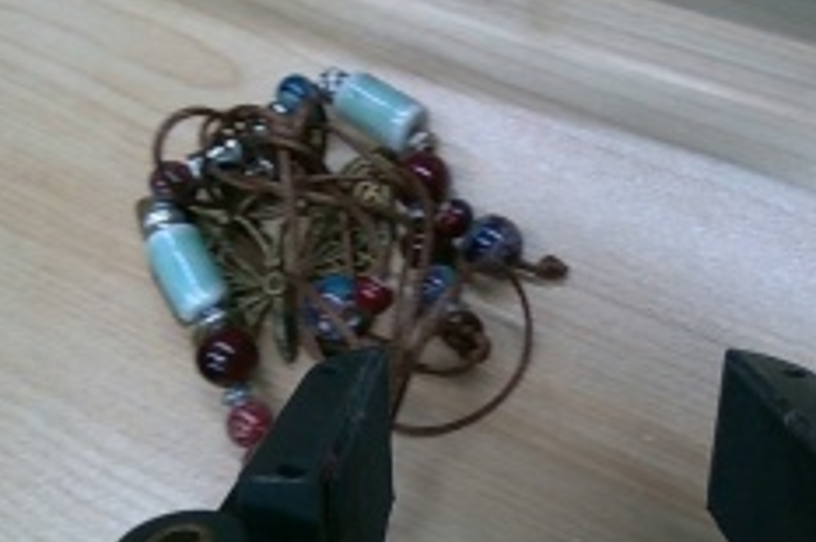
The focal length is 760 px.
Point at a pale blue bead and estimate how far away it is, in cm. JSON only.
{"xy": [187, 274], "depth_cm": 12.2}
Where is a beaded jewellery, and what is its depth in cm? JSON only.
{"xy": [306, 250], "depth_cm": 12.9}
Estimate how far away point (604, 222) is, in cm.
13.0
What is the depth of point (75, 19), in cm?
15.3
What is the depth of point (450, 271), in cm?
12.6
